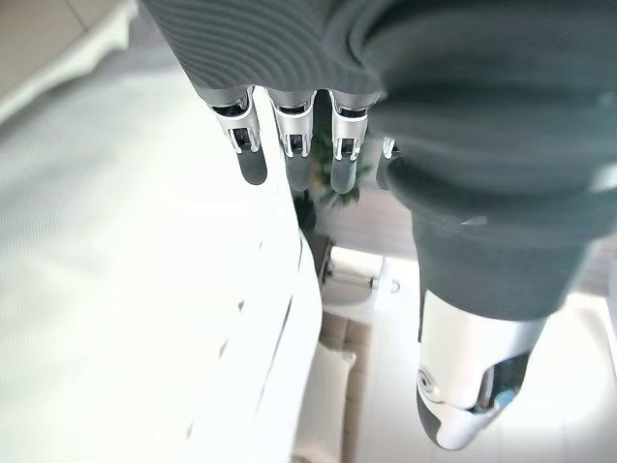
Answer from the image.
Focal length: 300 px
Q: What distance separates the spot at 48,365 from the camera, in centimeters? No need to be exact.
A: 32 cm
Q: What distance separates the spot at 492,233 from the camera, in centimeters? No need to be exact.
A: 7 cm
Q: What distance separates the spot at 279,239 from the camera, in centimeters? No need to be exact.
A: 90 cm
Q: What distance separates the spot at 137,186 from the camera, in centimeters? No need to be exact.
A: 42 cm
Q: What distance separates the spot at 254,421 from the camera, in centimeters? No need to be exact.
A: 86 cm
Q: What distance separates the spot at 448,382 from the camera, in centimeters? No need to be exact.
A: 17 cm
